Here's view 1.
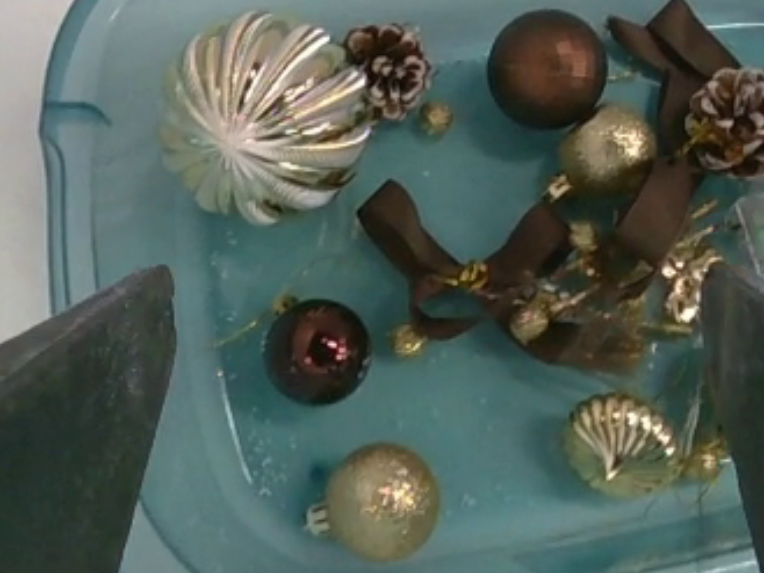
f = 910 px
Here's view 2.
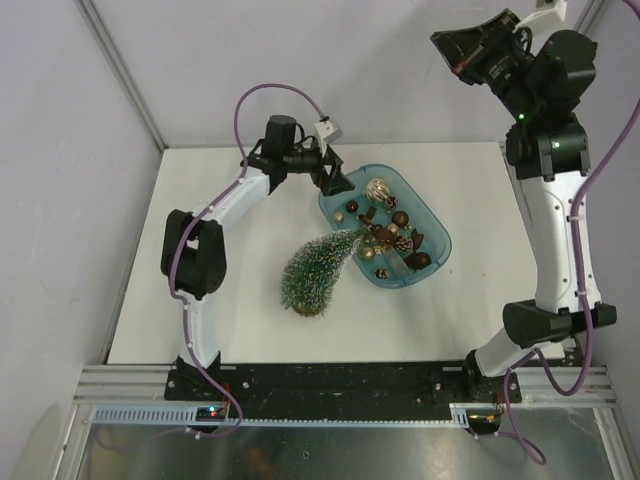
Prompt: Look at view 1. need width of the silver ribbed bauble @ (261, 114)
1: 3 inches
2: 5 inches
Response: 1

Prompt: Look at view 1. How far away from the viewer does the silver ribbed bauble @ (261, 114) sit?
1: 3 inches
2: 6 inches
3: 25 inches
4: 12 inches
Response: 4

